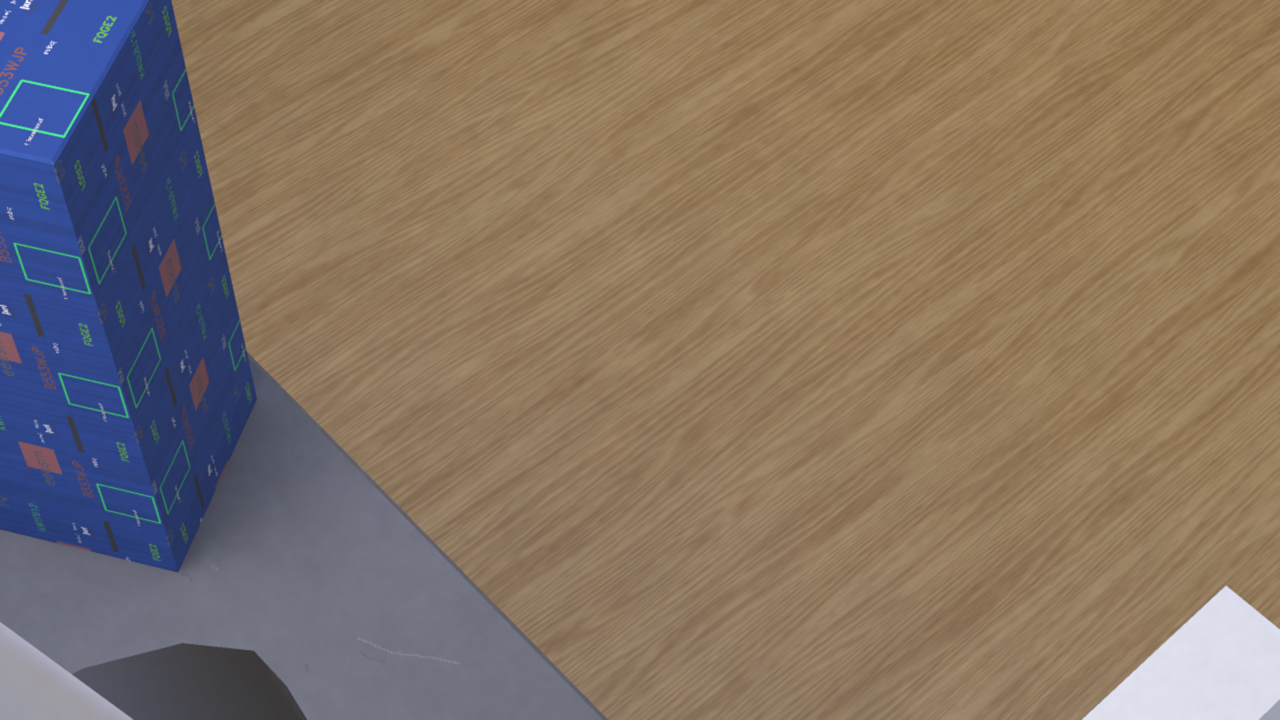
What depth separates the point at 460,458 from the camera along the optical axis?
1.751m

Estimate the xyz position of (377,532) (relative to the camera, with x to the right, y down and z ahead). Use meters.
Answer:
(-0.085, 0.056, 0.664)

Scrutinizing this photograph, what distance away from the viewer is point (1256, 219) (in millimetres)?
1937

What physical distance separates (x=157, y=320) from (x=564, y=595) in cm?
110.9

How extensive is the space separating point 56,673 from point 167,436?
1.006 feet

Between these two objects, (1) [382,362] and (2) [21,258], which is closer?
(2) [21,258]

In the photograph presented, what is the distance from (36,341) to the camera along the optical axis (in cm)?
56.3

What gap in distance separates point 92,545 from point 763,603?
1068 mm

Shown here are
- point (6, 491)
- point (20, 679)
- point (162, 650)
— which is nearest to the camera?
point (20, 679)

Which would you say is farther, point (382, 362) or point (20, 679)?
point (382, 362)

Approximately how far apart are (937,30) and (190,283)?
1.566 meters

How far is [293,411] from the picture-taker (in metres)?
0.692

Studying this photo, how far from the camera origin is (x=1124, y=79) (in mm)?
2042

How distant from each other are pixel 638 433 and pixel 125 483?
45.97 inches

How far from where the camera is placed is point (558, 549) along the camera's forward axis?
1.700 m

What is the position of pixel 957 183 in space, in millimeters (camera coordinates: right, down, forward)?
(304, -169, 1954)

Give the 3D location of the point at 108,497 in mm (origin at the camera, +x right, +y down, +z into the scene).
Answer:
(-163, 42, 624)

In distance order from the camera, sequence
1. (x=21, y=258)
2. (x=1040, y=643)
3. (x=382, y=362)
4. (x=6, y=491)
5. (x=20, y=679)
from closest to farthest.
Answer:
(x=20, y=679) < (x=21, y=258) < (x=6, y=491) < (x=1040, y=643) < (x=382, y=362)

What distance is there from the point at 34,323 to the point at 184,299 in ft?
0.189

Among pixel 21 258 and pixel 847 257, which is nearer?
pixel 21 258

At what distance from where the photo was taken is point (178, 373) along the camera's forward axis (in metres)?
0.613

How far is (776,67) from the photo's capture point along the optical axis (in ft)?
6.691

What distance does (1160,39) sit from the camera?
2.078 meters
